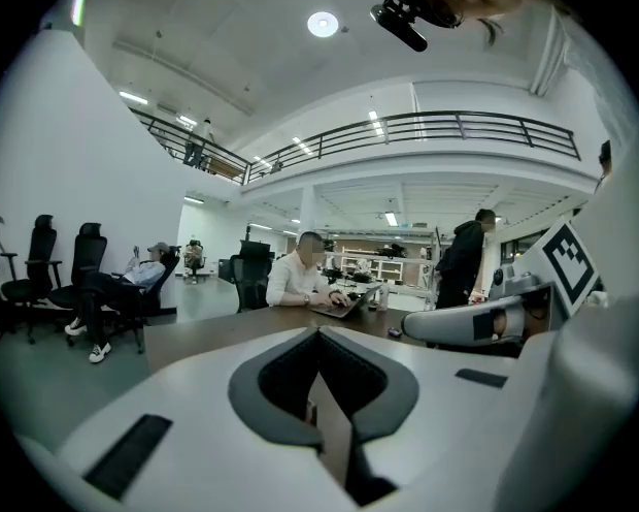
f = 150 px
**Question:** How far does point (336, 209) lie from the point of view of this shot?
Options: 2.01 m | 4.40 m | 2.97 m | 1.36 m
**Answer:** 4.40 m

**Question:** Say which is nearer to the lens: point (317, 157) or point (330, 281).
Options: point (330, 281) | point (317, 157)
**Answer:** point (330, 281)

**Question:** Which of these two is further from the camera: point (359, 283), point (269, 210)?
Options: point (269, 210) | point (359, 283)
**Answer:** point (269, 210)

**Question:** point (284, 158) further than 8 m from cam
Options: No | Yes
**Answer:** No

